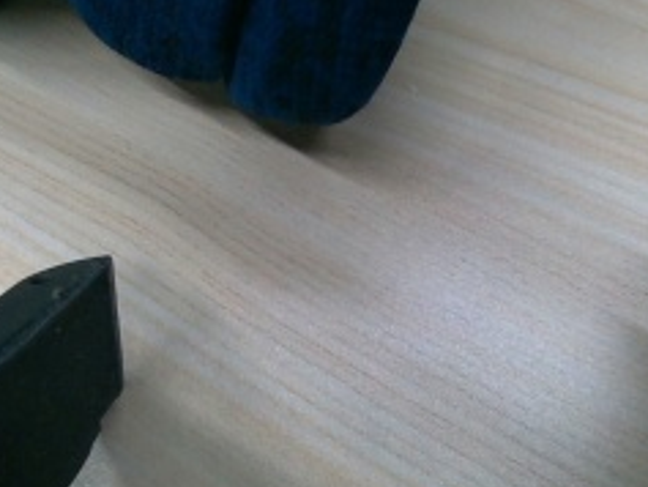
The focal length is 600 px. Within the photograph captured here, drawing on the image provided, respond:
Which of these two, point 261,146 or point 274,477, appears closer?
point 274,477

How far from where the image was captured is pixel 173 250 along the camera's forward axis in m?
0.112

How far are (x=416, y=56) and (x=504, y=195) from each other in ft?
0.127

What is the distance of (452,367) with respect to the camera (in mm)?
101

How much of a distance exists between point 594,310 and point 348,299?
0.143 ft

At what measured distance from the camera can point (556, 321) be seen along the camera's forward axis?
104 mm

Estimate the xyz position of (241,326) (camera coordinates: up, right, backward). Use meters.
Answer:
(-0.015, -0.014, -0.105)

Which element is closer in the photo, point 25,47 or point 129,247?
point 129,247

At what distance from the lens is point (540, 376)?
0.100m

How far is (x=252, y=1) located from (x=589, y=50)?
78mm

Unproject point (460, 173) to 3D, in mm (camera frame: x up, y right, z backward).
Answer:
(14, 27, -117)

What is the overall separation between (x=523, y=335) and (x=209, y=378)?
0.055 meters

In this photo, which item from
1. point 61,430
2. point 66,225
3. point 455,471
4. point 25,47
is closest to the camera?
point 61,430

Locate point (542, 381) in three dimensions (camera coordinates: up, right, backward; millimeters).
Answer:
(-23, 37, -99)

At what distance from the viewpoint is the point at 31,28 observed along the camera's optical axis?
0.452 feet

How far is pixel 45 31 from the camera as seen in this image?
13.7 cm

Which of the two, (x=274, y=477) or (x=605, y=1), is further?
(x=605, y=1)

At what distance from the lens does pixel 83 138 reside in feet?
0.406

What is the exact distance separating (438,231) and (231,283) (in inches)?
1.57

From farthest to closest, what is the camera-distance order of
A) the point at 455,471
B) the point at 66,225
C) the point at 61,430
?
the point at 66,225 → the point at 455,471 → the point at 61,430

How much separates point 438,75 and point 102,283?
0.085m

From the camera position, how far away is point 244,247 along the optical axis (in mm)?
112

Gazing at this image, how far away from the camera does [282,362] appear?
10.2 centimetres
